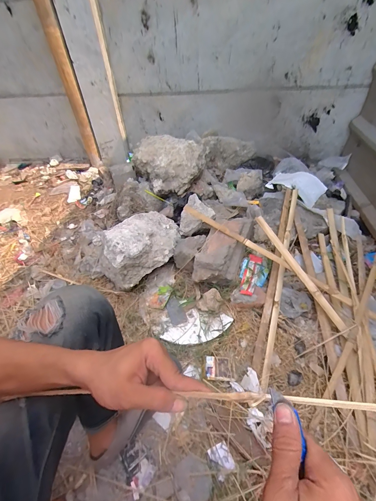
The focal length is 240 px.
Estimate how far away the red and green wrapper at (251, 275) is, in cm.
97.2
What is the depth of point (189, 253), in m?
0.958
